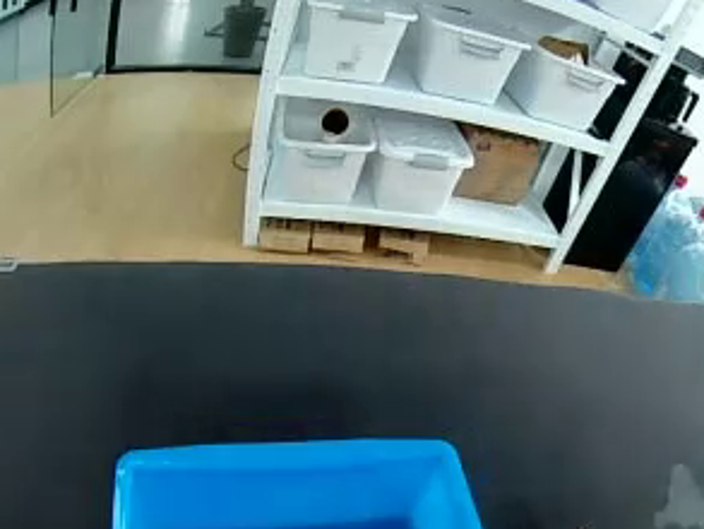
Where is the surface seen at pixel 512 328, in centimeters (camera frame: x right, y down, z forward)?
(14.1, 5.5, 42.6)

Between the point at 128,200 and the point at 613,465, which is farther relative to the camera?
the point at 128,200

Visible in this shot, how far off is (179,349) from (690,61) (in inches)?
78.21

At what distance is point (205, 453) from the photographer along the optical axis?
0.23 m

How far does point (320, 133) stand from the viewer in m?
1.49

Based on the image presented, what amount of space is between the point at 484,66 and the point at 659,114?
29.98 inches

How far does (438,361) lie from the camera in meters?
0.38

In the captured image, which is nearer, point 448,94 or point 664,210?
point 448,94

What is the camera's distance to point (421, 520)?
0.25m

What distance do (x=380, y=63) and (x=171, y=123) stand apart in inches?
53.22

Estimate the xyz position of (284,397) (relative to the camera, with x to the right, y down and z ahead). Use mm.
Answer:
(-48, 87, 335)

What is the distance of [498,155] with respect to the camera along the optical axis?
1.69 m

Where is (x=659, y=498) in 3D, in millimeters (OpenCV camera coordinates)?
(225, 173, 296)

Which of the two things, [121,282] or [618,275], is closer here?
[121,282]

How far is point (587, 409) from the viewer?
1.187 ft

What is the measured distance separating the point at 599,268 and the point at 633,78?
80.5 centimetres

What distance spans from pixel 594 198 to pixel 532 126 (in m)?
0.40

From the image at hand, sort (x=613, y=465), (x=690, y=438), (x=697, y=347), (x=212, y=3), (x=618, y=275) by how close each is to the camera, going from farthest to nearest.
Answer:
(x=212, y=3) → (x=618, y=275) → (x=697, y=347) → (x=690, y=438) → (x=613, y=465)

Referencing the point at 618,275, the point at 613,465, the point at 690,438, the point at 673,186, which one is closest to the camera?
the point at 613,465

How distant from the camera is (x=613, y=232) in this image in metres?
1.78

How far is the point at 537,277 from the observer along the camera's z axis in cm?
176.9

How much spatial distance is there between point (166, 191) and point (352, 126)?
82.7cm

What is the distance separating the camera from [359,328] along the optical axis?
396mm
